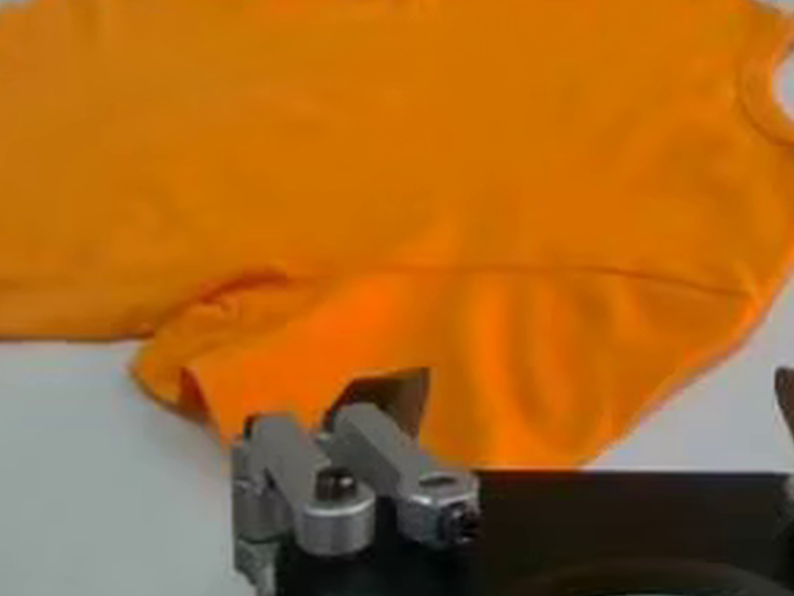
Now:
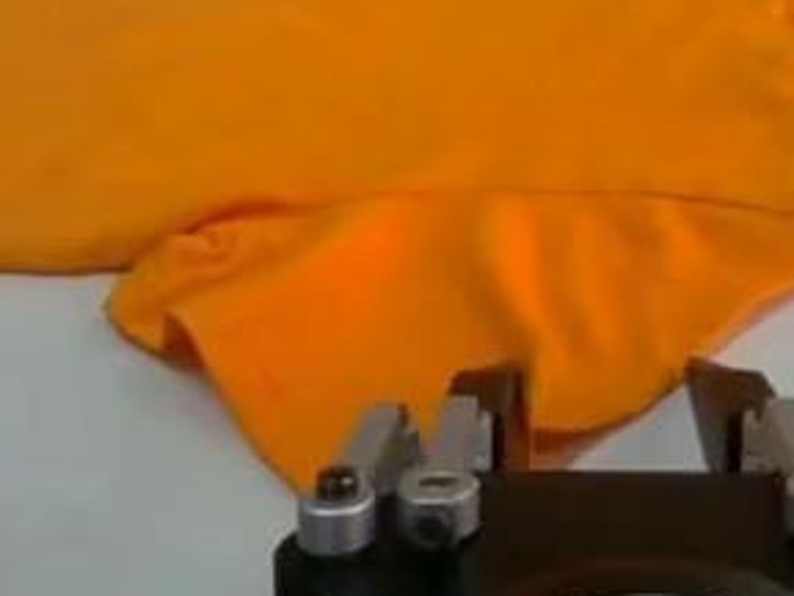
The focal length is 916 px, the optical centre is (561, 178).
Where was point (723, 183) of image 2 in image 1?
[667, 261]
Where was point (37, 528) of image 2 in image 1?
[68, 562]
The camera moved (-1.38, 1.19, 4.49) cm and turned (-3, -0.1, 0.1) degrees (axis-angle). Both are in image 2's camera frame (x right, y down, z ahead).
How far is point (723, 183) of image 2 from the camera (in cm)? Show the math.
Match in image 1: (667, 261)
Lens distortion: small
Without the rotation = (667, 261) rotated by (3, 0.1, -0.1) degrees = (668, 213)
Parallax in x = 668 - 723 = -55 px
Pixels from centre = 668 - 561 = 107 px
Depth = (focal length * move right - pixels from centre * move ahead) / parallax = (916 * (-1.38) - 107 * 4.49) / (-55) = (-1264.08 - 480.43) / (-55) = -1744.51 / (-55) = 31.7 cm
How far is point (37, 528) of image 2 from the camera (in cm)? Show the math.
Match in image 1: (68, 562)
Lens distortion: small
Without the rotation = (68, 562) rotated by (3, 0.1, -0.1) degrees = (81, 507)
Parallax in x = 81 - 37 = 44 px
Pixels from centre = 81 - 561 = -480 px
Depth = (focal length * move right - pixels from centre * move ahead) / parallax = (916 * (-1.38) - (-480) * 4.49) / 44 = (-1264.08 - (-2155.2)) / 44 = 891.12 / 44 = 20.3 cm
